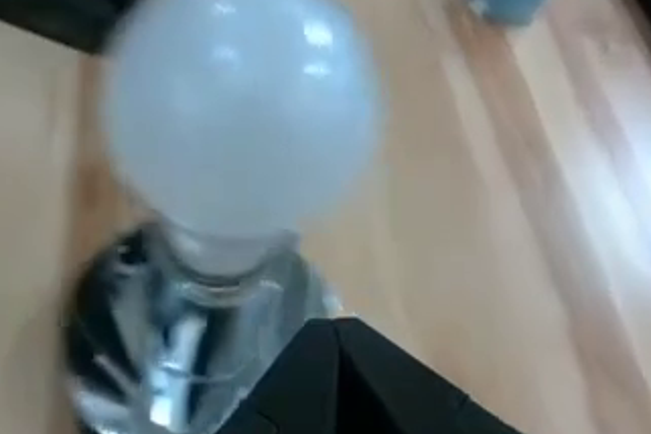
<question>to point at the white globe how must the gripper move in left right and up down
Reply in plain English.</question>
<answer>Needs 2.8 cm left and 3.1 cm up to point at the white globe.</answer>
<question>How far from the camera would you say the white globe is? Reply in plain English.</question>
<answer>Somewhere near 12.2 cm.</answer>
